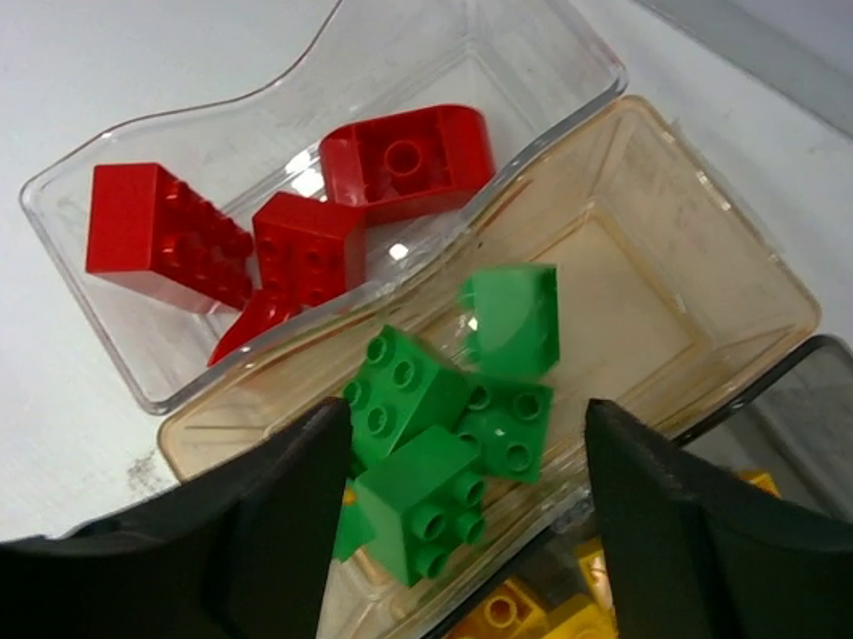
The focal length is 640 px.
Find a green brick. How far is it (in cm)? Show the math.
Position in the image: (511, 342)
Opposite edges: (506, 267), (511, 378)
Apparent size = √((511 − 506)² + (378 − 267)²) = 111 px
Actual size ≈ 3.5 cm
Distance = focal length × actual size ÷ apparent size = 640 × 3.5 ÷ 111 = 20.2 cm
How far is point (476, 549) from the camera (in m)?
0.176
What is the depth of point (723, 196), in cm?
16.7
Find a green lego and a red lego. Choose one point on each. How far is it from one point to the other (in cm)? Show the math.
Green lego: at (418, 498), depth ≈ 16.9 cm
Red lego: at (400, 166), depth ≈ 21.9 cm
Offset across the image ≈ 10.2 cm
Depth offset = 21.9 − 16.9 = 5.0 cm
Distance = √(offset across the image² + depth offset²) = √(10.2² + 5.0²) = 11.4 cm
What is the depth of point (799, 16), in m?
0.244
